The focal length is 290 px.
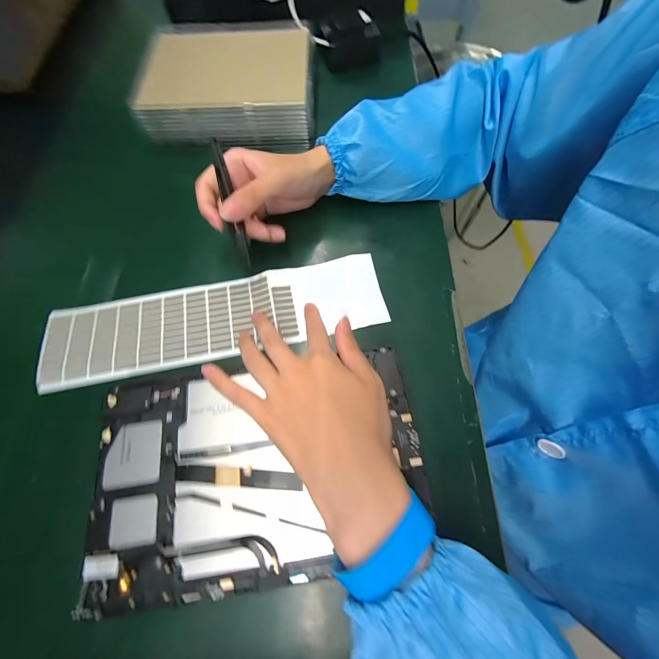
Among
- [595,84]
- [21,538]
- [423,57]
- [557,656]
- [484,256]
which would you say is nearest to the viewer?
[557,656]

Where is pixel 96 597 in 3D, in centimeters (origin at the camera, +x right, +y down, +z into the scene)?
(-15.0, 17.3, 18.5)

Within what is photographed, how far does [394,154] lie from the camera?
0.283 m

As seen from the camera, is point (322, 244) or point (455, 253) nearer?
point (322, 244)

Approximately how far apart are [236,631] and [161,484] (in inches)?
5.39

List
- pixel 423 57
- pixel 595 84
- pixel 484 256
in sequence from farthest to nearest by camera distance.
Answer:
pixel 484 256
pixel 423 57
pixel 595 84

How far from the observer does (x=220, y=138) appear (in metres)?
0.357

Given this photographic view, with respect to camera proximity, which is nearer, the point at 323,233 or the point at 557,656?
the point at 557,656

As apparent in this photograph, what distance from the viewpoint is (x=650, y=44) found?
17.8 centimetres

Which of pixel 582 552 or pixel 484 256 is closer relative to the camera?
pixel 582 552

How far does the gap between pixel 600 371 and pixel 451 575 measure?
176 mm

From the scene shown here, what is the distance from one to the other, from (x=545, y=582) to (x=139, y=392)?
388 mm

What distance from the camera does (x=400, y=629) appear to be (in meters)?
0.138

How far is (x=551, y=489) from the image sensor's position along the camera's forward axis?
254mm

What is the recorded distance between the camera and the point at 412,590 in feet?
0.468

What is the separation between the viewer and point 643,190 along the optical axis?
0.182m

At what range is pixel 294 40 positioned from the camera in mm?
387

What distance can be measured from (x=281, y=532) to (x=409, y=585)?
0.310 feet

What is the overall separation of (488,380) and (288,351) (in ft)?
0.720

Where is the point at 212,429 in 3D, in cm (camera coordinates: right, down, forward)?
(-9.2, 7.9, 22.6)

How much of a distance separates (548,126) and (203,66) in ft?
1.453

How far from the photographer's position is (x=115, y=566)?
0.634 feet

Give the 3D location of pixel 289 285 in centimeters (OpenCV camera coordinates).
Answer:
(-4.1, -4.5, 29.5)
